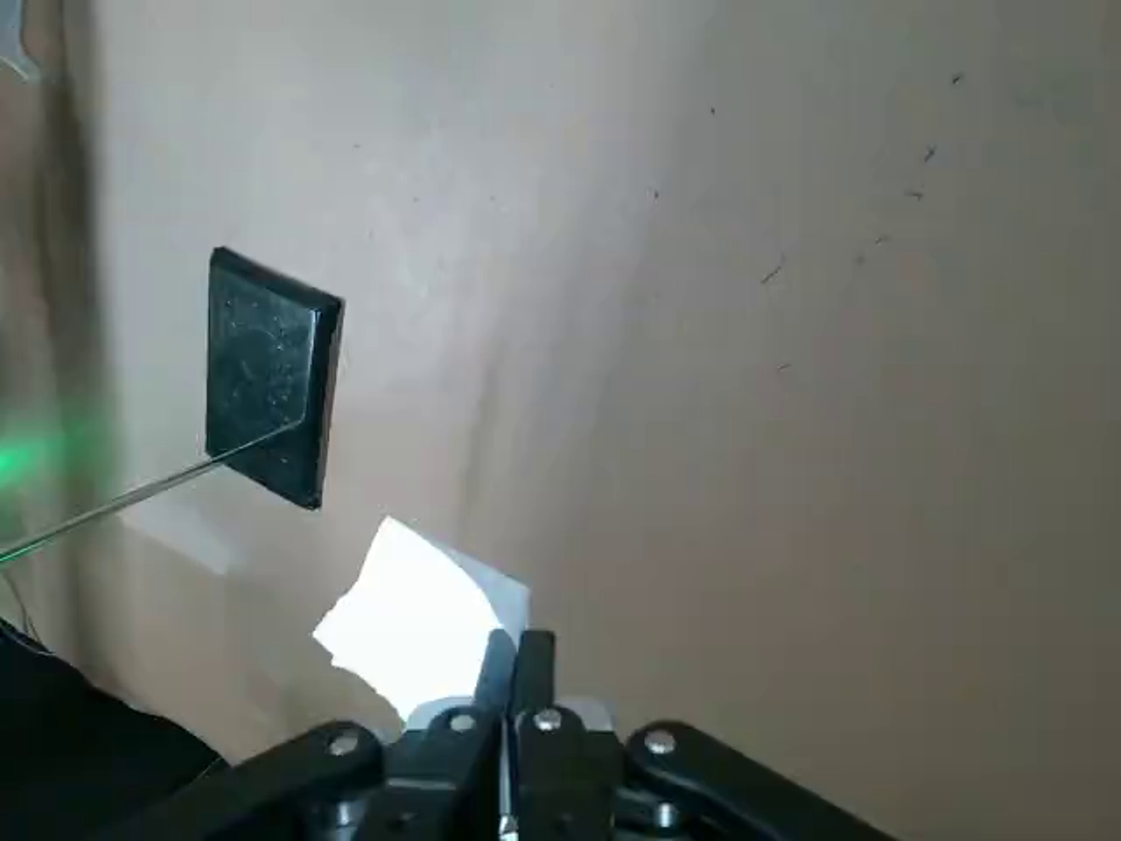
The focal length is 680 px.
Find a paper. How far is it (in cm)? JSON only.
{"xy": [423, 608], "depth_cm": 17.6}
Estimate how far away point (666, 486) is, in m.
0.478
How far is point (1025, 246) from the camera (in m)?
0.349
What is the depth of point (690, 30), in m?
0.379
